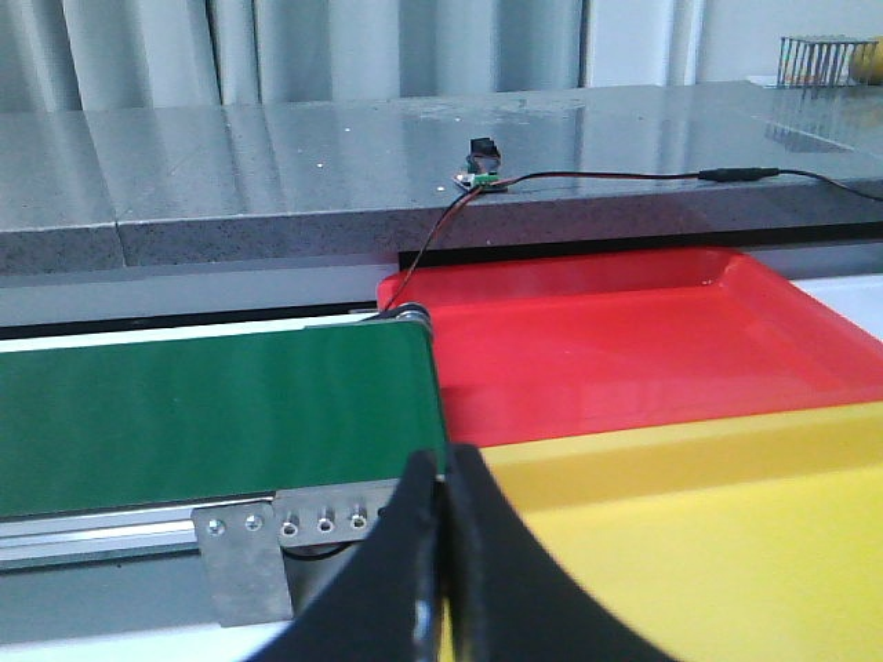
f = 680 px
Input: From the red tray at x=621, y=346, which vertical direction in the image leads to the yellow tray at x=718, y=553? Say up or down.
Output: down
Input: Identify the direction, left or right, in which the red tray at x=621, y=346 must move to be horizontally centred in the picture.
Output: left
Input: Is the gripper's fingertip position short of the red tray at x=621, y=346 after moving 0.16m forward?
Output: yes
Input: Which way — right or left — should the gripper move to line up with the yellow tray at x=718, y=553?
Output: right
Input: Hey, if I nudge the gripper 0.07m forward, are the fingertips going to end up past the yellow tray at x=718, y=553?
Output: no
